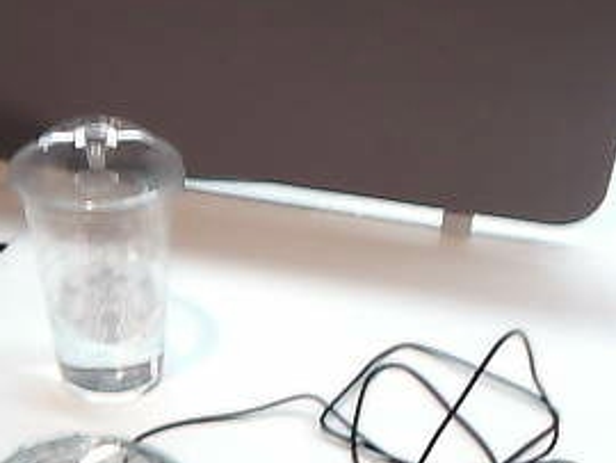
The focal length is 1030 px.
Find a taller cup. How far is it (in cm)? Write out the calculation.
Position in the image: (96, 179)
Edges: (83, 119), (151, 387)
Apparent size = √((151 - 83)² + (387 - 119)²) = 276 px
Actual size ≈ 16.3 cm
Distance = focal length × actual size / apparent size = 1030 × 16.3 / 276 = 60.8 cm
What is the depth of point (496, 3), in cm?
67.9
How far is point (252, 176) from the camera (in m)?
0.818
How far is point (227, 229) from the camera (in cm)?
80.3
